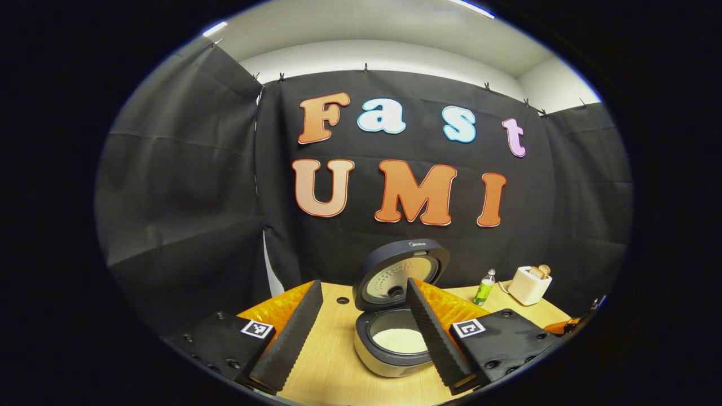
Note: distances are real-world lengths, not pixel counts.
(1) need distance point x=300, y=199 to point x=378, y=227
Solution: About 43.8 centimeters.
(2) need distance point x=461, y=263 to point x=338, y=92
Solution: About 125.2 centimeters.
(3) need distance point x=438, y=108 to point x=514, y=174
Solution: About 59.3 centimeters.
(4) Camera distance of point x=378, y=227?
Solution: Roughly 85.5 centimeters.
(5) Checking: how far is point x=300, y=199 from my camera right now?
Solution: I'd say 92.3 centimeters.
